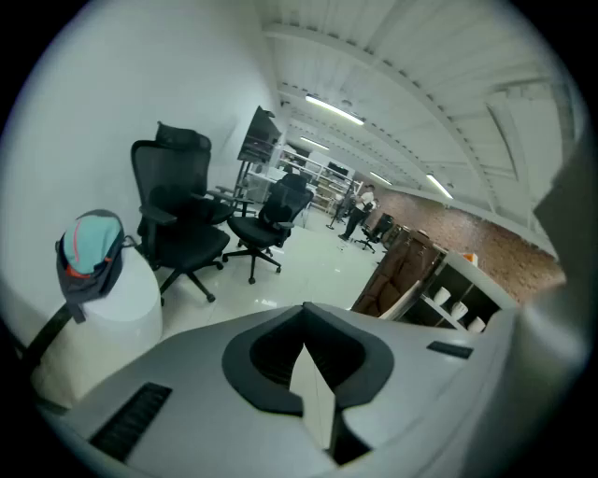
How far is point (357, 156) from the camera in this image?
14.546 feet

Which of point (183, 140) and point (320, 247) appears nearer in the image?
point (183, 140)

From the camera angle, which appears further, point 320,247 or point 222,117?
point 320,247

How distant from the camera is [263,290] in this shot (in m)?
1.264

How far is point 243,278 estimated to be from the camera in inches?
50.47

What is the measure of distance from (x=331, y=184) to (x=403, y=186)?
2.919 metres

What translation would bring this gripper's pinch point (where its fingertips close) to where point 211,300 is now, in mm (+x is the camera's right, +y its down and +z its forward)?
(-683, 421, 812)

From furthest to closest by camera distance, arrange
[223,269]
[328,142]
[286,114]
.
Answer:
[328,142] → [286,114] → [223,269]

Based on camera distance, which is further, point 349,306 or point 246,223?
point 349,306

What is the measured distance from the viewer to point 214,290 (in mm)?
1026

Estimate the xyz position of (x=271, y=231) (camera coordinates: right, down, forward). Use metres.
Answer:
(-0.280, -0.067, 1.349)

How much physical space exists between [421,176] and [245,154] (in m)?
5.072

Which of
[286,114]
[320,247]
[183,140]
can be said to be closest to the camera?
[183,140]

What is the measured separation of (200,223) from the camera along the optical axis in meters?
1.016

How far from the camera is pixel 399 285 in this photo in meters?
0.770

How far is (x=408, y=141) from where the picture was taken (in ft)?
7.587

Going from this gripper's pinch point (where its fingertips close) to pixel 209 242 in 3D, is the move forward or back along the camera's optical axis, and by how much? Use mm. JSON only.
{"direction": "forward", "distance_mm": 781}

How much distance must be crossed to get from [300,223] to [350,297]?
7.005 feet

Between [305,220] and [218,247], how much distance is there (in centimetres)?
274.0

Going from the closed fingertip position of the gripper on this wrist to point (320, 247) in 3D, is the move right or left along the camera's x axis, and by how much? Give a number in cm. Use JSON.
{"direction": "right", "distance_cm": 38.0}

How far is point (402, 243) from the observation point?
2.534 ft

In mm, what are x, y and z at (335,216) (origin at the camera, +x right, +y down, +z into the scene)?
(1065, -657, 4137)

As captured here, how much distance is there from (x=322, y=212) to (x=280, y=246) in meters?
3.750

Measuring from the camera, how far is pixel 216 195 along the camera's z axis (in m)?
1.067

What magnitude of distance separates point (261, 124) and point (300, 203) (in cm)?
121.6

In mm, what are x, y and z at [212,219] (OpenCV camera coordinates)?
(-767, -159, 1115)

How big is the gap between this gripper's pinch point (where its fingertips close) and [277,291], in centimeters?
131.9
